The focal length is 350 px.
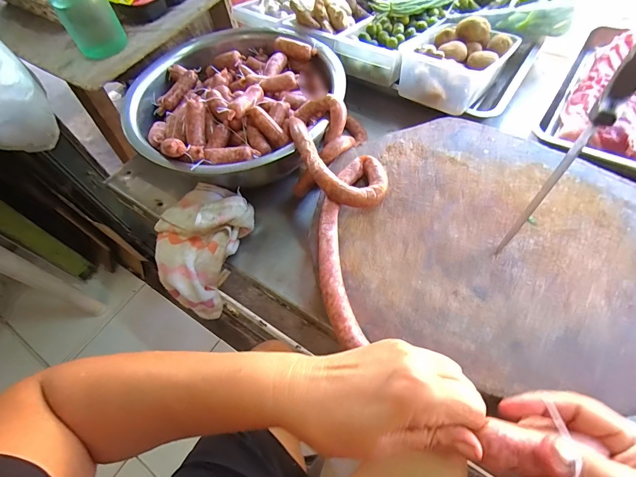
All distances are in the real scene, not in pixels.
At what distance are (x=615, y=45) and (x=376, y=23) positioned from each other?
1.466ft

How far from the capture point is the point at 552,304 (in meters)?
0.395

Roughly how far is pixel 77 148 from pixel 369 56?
818 mm

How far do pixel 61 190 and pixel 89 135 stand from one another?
3.637 ft

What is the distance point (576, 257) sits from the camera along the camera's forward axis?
0.423m

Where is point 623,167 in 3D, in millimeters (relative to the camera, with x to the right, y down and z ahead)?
(484, -113, 555)

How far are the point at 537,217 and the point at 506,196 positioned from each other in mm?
47

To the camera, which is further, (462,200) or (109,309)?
(109,309)

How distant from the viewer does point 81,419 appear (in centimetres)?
25.7

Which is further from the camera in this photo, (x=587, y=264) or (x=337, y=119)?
(x=337, y=119)

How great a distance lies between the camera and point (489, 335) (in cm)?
38.3

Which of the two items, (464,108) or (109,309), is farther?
(109,309)

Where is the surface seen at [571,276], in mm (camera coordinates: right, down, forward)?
(298, 45, 411)

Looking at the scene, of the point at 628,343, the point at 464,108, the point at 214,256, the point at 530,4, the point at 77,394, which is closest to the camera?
the point at 77,394

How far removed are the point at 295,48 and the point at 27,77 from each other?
19.28 inches

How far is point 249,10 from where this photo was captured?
2.426 feet

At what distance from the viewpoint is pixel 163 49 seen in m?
0.744

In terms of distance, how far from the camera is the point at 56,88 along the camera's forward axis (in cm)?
174.5

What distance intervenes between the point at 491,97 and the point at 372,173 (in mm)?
401

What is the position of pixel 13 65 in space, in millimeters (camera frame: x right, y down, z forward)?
(-547, -312, 629)

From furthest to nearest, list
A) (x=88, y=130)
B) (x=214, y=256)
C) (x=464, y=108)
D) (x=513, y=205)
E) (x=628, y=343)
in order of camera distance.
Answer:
(x=88, y=130) > (x=464, y=108) > (x=214, y=256) > (x=513, y=205) > (x=628, y=343)

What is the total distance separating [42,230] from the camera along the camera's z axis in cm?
107.7

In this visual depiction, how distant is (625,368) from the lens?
0.354 metres
